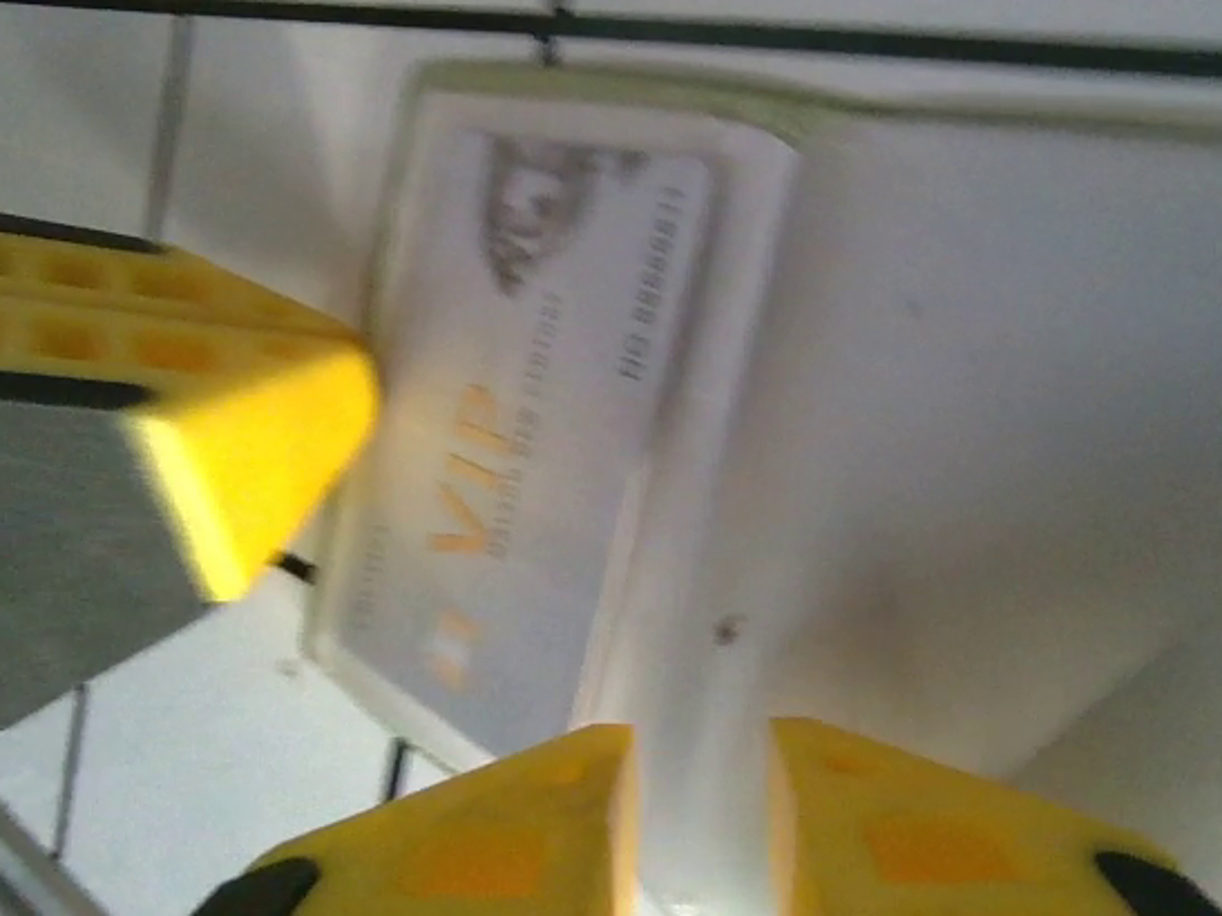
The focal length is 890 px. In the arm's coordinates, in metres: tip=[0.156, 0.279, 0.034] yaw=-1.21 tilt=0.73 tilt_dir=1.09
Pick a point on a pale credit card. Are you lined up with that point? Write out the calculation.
Pale credit card: pixel (548, 260)
Going straight down, the gripper lands at: (758, 735)
Error right in the picture: about -0.029 m
Error up in the picture: about 0.061 m
Picture right, in the arm's axes = (cos(yaw), sin(yaw)) = (cos(-1.21), sin(-1.21)) = (0.353, -0.936)
Picture up, in the arm's axes = (-sin(yaw), cos(yaw)) = (0.936, 0.353)
Move = error right * picture right + error up * picture up = -0.029 * (0.353, -0.936) + 0.061 * (0.936, 0.353) = (0.047, 0.049) m
New position = tip + move = (0.156, 0.279) + (0.047, 0.049) = (0.203, 0.328) m
Length of the move = sqrt(0.047^2 + 0.049^2) = 0.068 m
Lined up (within 0.02 m)? 0.068 >= 0.02, so no
